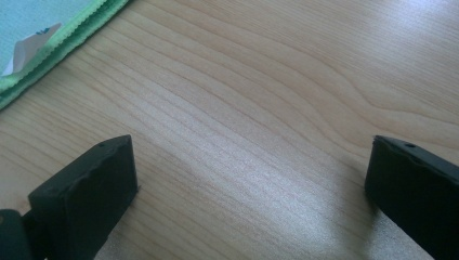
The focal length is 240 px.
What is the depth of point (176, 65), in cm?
12.5
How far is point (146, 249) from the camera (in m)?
0.09
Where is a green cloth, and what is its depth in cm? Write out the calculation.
Position in the image: (94, 15)
Opposite edges: (50, 38), (65, 55)
Size in pixels = √((65 - 50)² + (55 - 38)²) = 23 px
Real size ≈ 1.2 cm
Depth = focal length × real size / size in pixels = 240 × 1.2 / 23 = 12.5 cm
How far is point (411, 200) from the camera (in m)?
0.07
